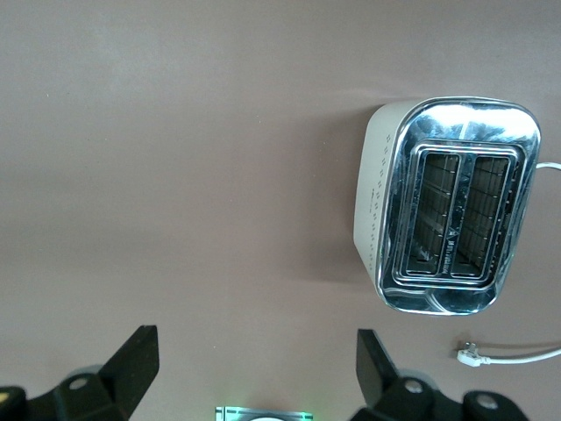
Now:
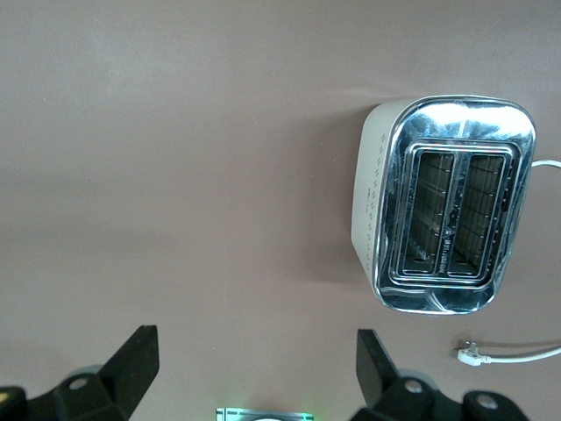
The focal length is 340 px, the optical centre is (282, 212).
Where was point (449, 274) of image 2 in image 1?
[452, 275]
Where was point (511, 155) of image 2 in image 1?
[516, 157]
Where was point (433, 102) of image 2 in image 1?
[439, 103]
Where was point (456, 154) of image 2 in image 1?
[461, 156]
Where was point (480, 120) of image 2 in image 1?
[486, 122]
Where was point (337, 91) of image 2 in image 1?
[342, 91]
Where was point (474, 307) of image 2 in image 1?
[475, 308]
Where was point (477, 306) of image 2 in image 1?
[478, 307]
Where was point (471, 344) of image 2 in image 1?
[470, 345]
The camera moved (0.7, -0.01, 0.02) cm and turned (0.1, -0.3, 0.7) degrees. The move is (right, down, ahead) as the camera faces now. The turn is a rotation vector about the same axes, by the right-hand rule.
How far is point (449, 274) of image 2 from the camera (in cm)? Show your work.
In image 1: (452, 275)
Lens distortion: small
With the camera's turn undone = (452, 275) rotated by (-0.1, 0.3, -0.7) degrees = (455, 274)
Parallax in x = 455 − 449 = 6 px, too small to triangulate
Depth ≈ 39.1 cm
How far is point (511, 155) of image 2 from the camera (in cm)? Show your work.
In image 1: (516, 157)
Lens distortion: small
With the camera's turn undone = (516, 157) rotated by (-0.1, 0.3, -0.7) degrees = (518, 155)
Parallax in x = 518 − 511 = 7 px, too small to triangulate
Depth ≈ 34.7 cm
